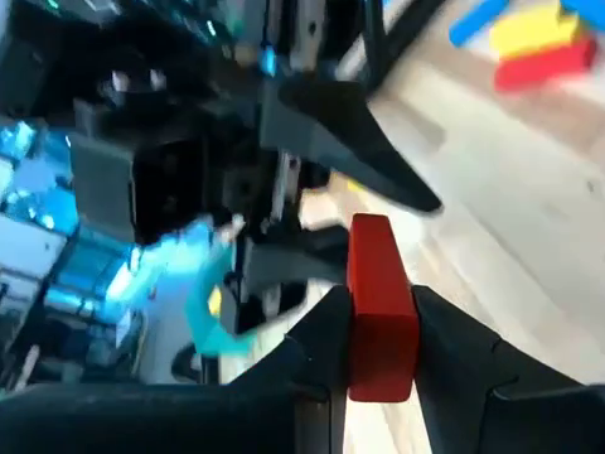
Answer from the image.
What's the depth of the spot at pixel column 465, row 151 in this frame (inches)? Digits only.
16.1

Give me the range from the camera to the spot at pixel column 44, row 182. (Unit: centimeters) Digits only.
430.5

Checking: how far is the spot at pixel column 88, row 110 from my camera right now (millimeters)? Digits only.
169

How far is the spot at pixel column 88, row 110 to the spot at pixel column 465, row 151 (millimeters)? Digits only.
351

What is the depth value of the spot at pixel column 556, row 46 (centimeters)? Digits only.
34.6

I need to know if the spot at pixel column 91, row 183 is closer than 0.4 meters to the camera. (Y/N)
Y

